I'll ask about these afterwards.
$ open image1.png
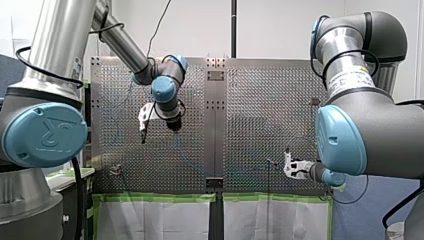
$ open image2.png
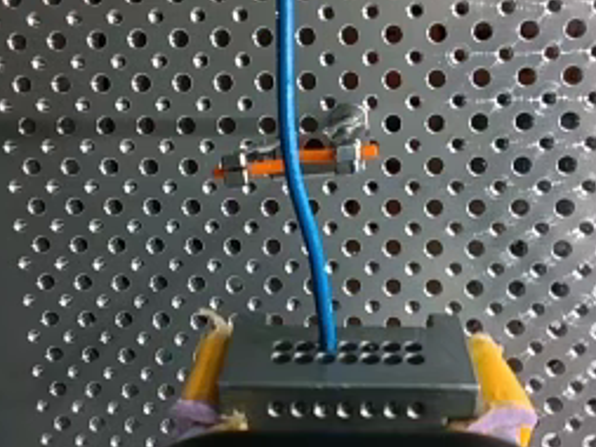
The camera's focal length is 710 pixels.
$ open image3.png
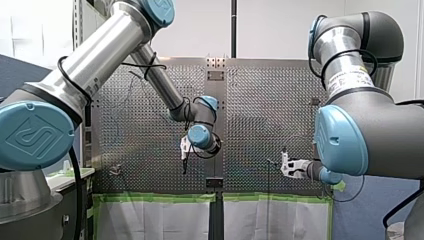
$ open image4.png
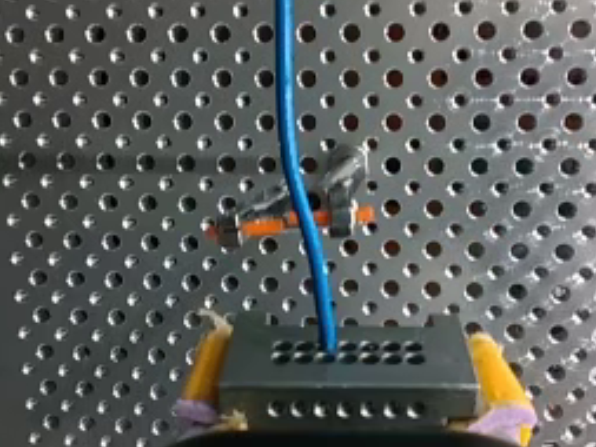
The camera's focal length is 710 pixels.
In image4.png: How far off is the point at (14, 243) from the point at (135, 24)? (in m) 0.125 m.
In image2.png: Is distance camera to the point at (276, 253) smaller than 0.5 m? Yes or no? Yes.
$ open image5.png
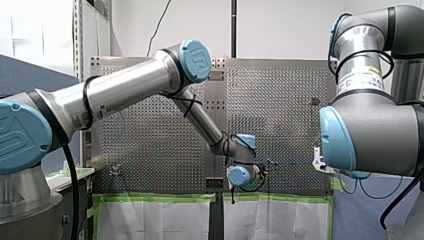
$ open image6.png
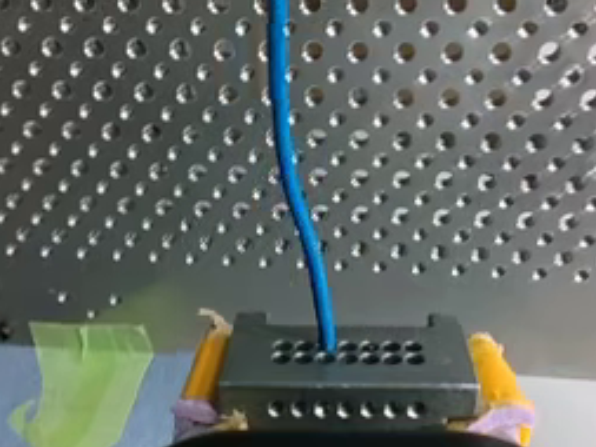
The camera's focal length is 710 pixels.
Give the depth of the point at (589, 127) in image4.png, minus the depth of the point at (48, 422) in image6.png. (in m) -0.117 m.
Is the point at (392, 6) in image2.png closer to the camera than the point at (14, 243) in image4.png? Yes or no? Yes.
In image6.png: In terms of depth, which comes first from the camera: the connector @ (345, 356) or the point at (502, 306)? The connector @ (345, 356).
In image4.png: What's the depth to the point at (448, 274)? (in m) 0.329 m.
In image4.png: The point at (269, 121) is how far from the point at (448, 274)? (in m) 0.111 m.
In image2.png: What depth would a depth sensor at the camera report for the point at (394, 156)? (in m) 0.328 m.
